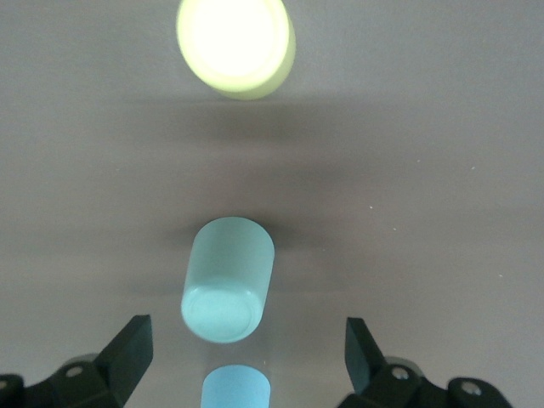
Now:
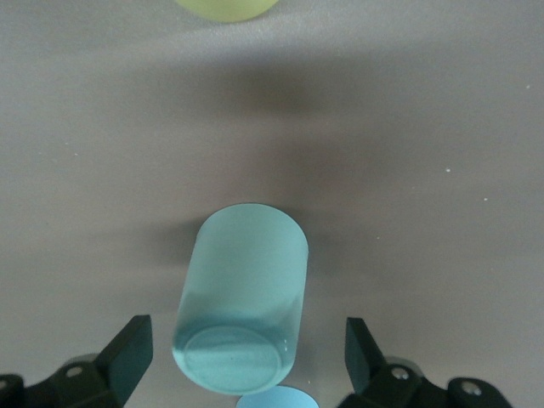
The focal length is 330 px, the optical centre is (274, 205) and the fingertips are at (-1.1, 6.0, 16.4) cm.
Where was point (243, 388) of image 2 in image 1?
[226, 335]
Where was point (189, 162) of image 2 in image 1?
[193, 184]
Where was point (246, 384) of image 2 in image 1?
[228, 332]
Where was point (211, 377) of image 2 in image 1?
[204, 327]
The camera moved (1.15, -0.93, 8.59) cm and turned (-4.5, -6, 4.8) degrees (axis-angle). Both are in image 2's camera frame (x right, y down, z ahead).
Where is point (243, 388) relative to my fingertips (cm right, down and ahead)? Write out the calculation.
Match in image 1: (226, 335)
Lens distortion: small
Corrected for the turn = (226, 335) rotated by (4.5, 6, -4.8) degrees = (271, 307)
Disparity in y = 307 − 388 = -81 px
Pixels from centre = 307 − 205 = 102 px
Depth = (focal length × move down − pixels from centre × move ahead) / disparity = (330 × (-0.93) − 102 × 8.59) / (-81) = (-306.9 − 876.18) / (-81) = -1183.08 / (-81) = 14.6 cm
Right of the camera = (x − centre x) × depth / focal length = (243 − 274) × 14.6 / 330 = -1.4 cm
Down from the camera = (y − centre y) × depth / focal length = (388 − 205) × 14.6 / 330 = 8.1 cm
Offset = (right, down, depth) − fingertips = (-1.4, 8.1, 14.6) − (-1.1, 6.0, 16.4) = (-0.3, 2.1, -1.8) cm
If I closed now, would that point be between the fingertips? no
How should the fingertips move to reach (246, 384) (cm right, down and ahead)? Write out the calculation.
Match in image 1: (228, 332)
Lens distortion: small
Corrected for the turn = (228, 332) rotated by (4.5, 6, -4.8) degrees = (273, 304)
Disparity in y = 304 − 384 = -80 px
Pixels from centre = 304 − 205 = 99 px
Depth = (focal length × move down − pixels from centre × move ahead) / disparity = (330 × (-0.93) − 99 × 8.59) / (-80) = (-306.9 − 850.41) / (-80) = -1157.31 / (-80) = 14.5 cm
Right of the camera = (x − centre x) × depth / focal length = (246 − 274) × 14.5 / 330 = -1.2 cm
Down from the camera = (y − centre y) × depth / focal length = (384 − 205) × 14.5 / 330 = 7.9 cm
Offset = (right, down, depth) − fingertips = (-1.2, 7.9, 14.5) − (-1.1, 6.0, 16.4) = (-0.1, 1.9, -1.9) cm
If I closed now, would that point be between the fingertips? maybe
